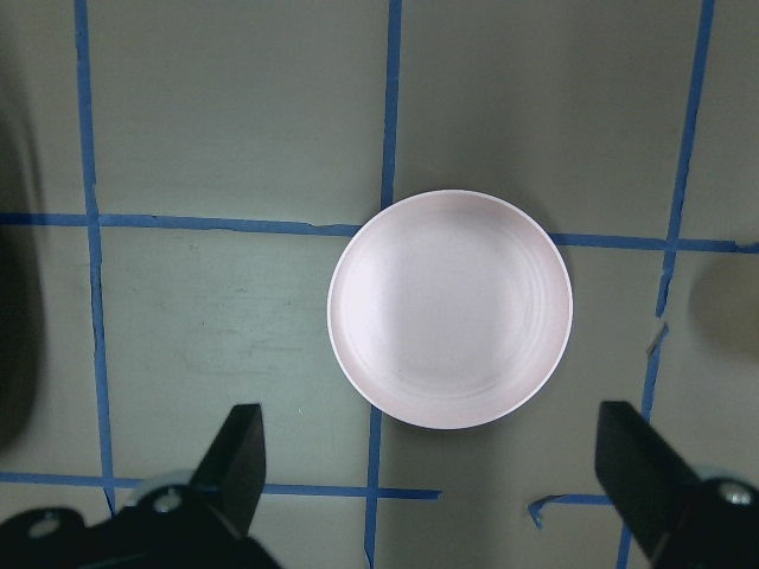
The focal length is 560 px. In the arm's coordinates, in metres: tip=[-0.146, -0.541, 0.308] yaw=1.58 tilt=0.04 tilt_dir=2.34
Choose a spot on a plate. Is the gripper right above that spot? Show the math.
Plate: at (448, 302)
Going straight down, the gripper lands at: (400, 265)
Error right in the picture ≈ 0.041 m
Error up in the picture ≈ -0.033 m
Picture right, in the arm's axes = (cos(yaw), sin(yaw)) = (cos(1.58), sin(1.58)) = (-0.009, 1.000)
Picture up, in the arm's axes = (-sin(yaw), cos(yaw)) = (-1.000, -0.009)
Move = error right · picture right + error up · picture up = 0.041 · (-0.009, 1.000) + (-0.033) · (-1.000, -0.009) = (0.033, 0.041) m
Target = tip + move = (-0.146, -0.541) + (0.033, 0.041) = (-0.113, -0.500) m
Length of the move = √(0.033² + 0.041²) = 0.053 m
Lined up (within 0.02 m)? 0.053 ≥ 0.02, so no
